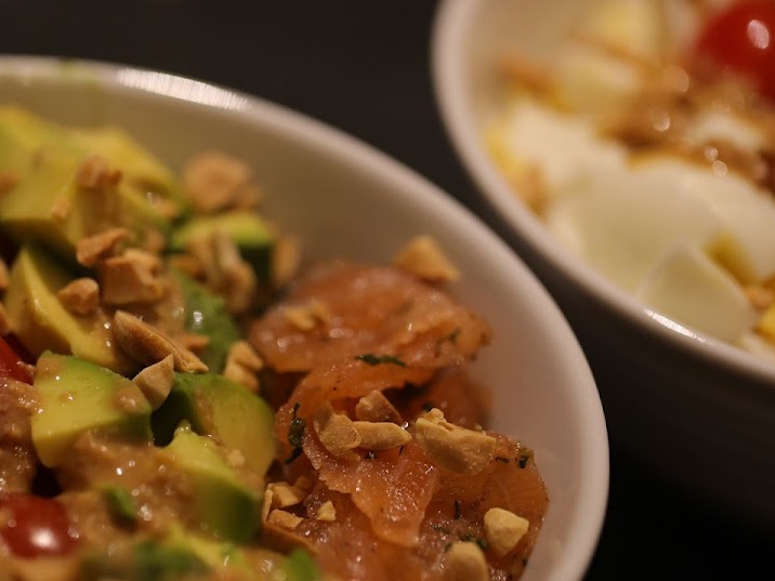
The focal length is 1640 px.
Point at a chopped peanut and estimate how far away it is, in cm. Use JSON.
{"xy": [150, 344], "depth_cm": 26.0}
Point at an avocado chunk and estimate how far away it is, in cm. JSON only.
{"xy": [70, 206], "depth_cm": 27.5}
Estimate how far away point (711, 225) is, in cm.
30.5
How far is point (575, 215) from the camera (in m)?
0.323
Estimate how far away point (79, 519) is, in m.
0.236
